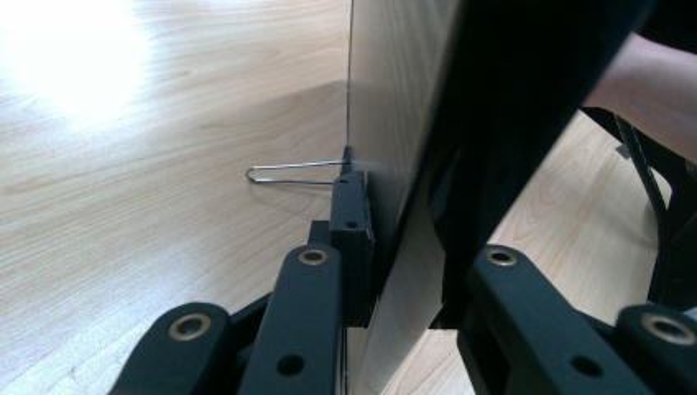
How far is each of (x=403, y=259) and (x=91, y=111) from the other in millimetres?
261

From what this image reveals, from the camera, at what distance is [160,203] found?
22.1cm

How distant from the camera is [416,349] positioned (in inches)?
8.96

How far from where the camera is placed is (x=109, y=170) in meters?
0.22

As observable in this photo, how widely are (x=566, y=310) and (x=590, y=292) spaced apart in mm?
316

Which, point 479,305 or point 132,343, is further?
point 132,343

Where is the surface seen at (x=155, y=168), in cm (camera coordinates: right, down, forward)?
(-12.7, -1.9, 23.3)

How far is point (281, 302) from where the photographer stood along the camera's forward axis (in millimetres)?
63

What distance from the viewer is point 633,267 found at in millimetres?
358

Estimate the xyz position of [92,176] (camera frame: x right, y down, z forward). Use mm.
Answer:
(-155, -13, 215)

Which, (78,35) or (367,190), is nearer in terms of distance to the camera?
(367,190)

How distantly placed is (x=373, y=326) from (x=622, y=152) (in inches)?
22.73

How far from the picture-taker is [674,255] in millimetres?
377

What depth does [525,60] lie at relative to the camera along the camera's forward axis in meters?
0.04

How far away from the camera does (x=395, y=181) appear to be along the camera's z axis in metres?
0.07

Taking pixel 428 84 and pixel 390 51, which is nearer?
pixel 428 84

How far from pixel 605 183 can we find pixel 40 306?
542 mm

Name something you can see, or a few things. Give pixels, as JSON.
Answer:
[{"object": "thin wire stand", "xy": [291, 171]}]
